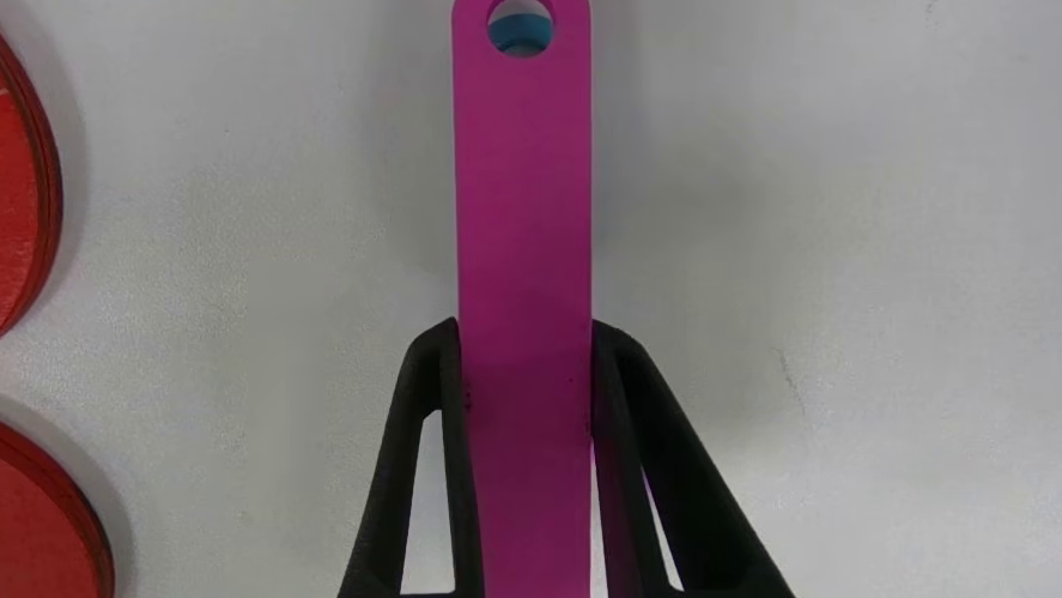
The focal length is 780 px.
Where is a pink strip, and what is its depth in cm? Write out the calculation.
Pixel: (522, 96)
Edge pixels: (461, 342), (590, 340)
Size in the image = √((590 − 461)² + (342 − 340)²) = 129 px
Real size ≈ 1.9 cm
Depth = focal length × real size / size in the image = 780 × 1.9 / 129 = 11.5 cm
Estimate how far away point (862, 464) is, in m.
0.15
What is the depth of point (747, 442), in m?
0.15
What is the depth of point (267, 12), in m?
0.12
